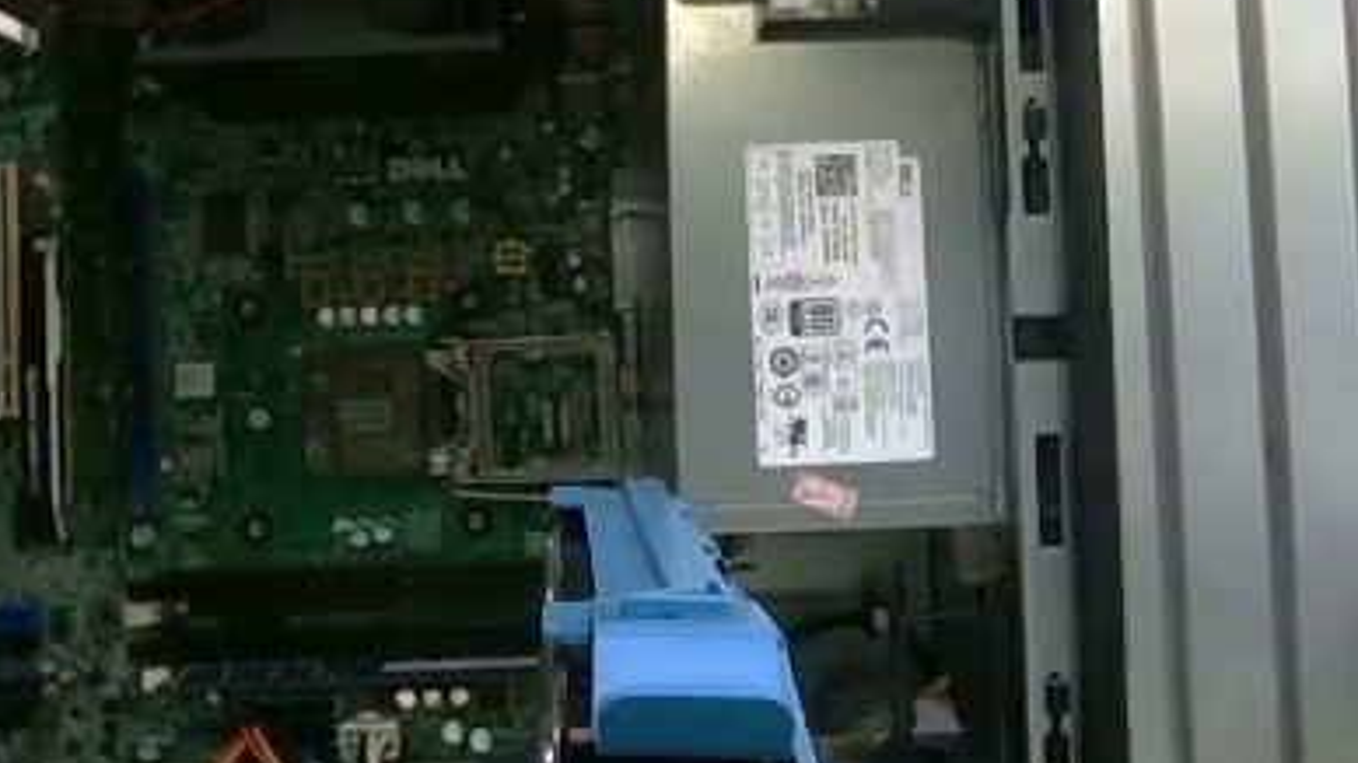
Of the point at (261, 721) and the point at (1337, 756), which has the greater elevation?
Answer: point at (261, 721)
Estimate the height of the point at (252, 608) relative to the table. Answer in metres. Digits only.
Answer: 0.028
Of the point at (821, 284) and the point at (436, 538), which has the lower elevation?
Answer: point at (436, 538)
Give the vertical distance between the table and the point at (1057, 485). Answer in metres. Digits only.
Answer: 0.172
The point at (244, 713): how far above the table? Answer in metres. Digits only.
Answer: 0.031
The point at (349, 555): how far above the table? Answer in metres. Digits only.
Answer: 0.022
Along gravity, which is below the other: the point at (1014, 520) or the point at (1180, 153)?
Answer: point at (1180, 153)
